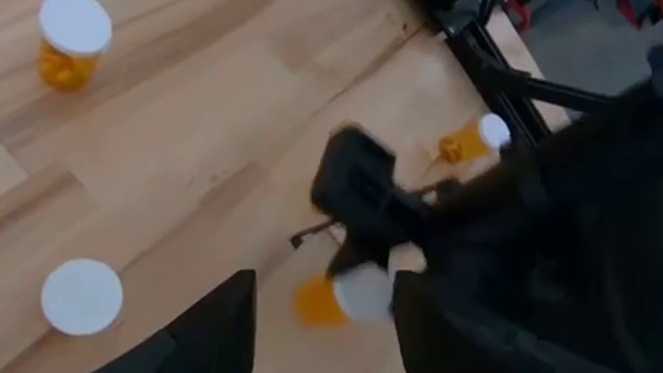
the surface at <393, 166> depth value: 10 in
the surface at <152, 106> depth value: 15 in
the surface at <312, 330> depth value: 17 in
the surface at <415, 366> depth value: 4 in
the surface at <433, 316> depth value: 3 in
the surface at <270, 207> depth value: 17 in
